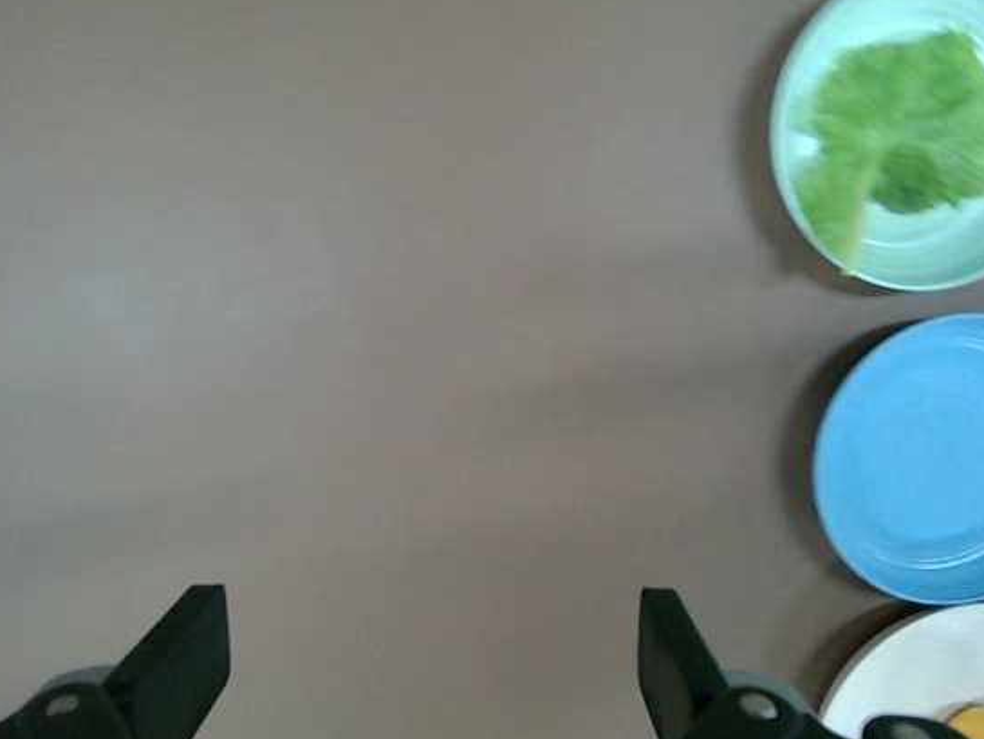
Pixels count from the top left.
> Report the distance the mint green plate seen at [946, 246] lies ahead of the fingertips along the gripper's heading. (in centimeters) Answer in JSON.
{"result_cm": 29.9}
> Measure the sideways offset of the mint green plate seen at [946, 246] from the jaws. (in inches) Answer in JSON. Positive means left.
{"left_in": -12.4}
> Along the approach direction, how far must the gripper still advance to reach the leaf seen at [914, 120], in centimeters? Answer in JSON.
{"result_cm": 29.0}
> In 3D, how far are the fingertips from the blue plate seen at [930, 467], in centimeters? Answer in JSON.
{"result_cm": 44.3}
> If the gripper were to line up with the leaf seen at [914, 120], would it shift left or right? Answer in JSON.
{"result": "right"}
